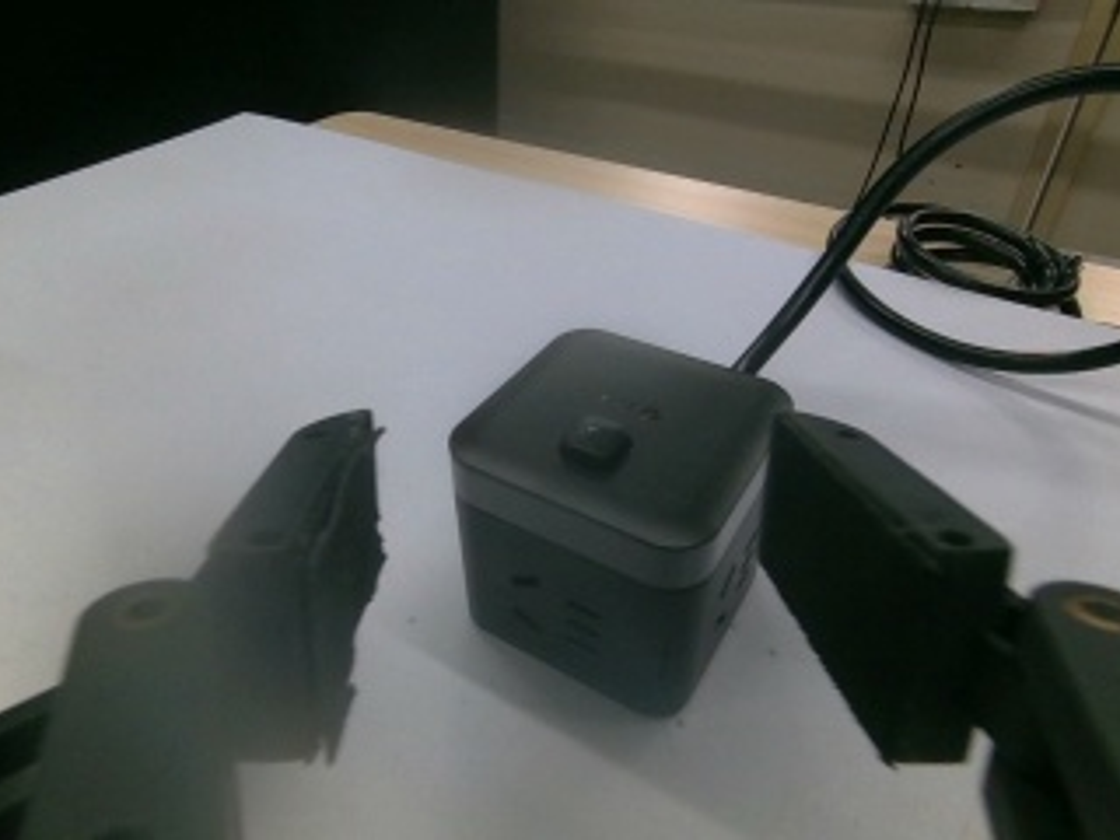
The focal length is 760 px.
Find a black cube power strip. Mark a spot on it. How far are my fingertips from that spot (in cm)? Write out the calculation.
Where the fingertips would meet: pixel (563, 463), depth ≈ 11.2 cm
Black cube power strip: pixel (610, 449), depth ≈ 15.1 cm
Forward = object depth − fingertip depth = 15.1 − 11.2 = 3.9 cm
Right of the fingertips ≈ 1.2 cm
Down from the fingertips ≈ -0.1 cm
Straight-line distance = √(forward² + right² + down²) = √(3.9² + 1.2² + (-0.1)²) = 4.1 cm
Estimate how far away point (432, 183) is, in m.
0.428
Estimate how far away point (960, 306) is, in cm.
29.7
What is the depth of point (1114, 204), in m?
1.115
